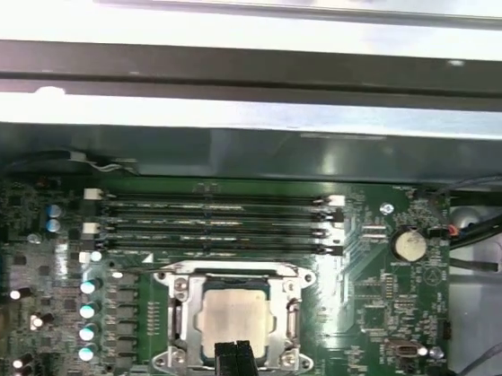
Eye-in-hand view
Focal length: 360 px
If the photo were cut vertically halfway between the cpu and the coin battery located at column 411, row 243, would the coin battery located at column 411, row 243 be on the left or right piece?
right

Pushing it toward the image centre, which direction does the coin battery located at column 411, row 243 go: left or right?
left

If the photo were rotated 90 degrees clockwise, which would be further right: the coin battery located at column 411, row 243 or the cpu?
the coin battery

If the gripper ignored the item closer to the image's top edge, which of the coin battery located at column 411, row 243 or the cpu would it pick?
the cpu

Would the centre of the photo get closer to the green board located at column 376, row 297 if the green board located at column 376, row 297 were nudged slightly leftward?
yes

